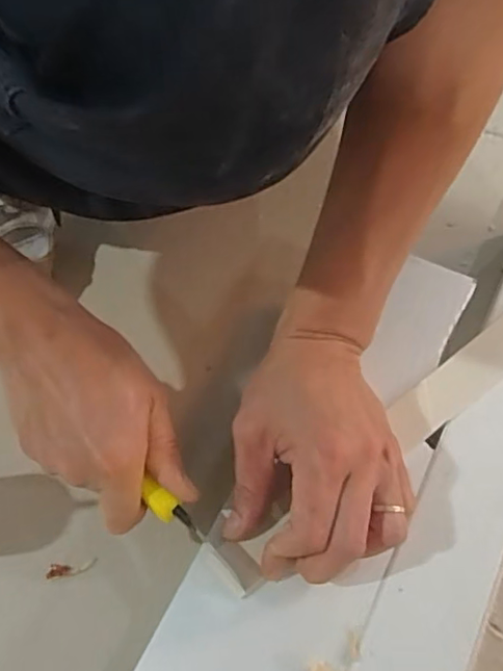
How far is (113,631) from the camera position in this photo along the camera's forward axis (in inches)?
13.96

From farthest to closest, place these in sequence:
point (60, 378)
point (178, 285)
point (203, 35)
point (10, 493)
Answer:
point (178, 285)
point (10, 493)
point (60, 378)
point (203, 35)

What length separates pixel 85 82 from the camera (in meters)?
0.184

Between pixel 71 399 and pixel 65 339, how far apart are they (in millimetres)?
32

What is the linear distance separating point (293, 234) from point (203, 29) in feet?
1.134

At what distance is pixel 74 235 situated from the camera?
510mm

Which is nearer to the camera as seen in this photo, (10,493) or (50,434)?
(50,434)

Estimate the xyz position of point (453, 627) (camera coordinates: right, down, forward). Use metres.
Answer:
(0.112, 0.161, 0.314)

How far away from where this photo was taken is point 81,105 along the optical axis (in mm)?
185

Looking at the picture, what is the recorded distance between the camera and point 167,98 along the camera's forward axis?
18.1 centimetres

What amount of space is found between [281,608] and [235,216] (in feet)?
1.072

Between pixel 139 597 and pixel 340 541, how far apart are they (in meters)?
0.149

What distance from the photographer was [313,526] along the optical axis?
0.970ft

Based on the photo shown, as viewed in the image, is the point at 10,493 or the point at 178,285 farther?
the point at 178,285

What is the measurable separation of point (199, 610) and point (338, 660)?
0.081 metres

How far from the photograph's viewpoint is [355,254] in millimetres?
321

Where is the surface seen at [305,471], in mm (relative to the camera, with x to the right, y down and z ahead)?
(27, 70, 303)

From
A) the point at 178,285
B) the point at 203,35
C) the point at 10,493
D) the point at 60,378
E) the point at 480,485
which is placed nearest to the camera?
the point at 203,35

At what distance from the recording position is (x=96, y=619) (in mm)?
360

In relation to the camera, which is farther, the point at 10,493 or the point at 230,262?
the point at 230,262

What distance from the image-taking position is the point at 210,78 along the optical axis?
178 millimetres

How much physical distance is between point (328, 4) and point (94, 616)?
34.4cm

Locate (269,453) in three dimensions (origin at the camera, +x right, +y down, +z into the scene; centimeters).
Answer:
(1.0, 6.6, 32.9)
